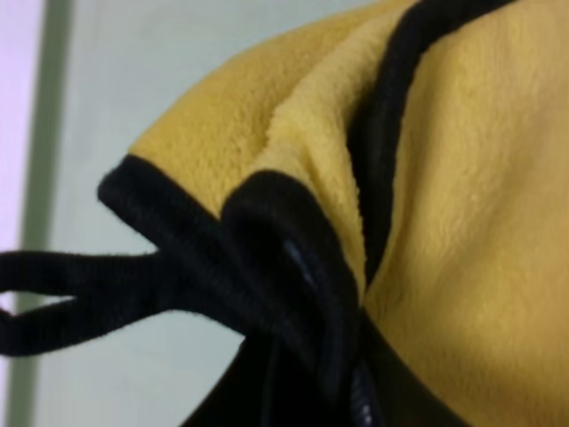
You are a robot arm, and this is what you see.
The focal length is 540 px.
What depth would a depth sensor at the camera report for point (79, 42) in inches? About 9.5in from the camera.
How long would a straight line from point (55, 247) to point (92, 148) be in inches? Just about 1.8in.
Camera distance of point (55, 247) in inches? Estimated at 9.3in.
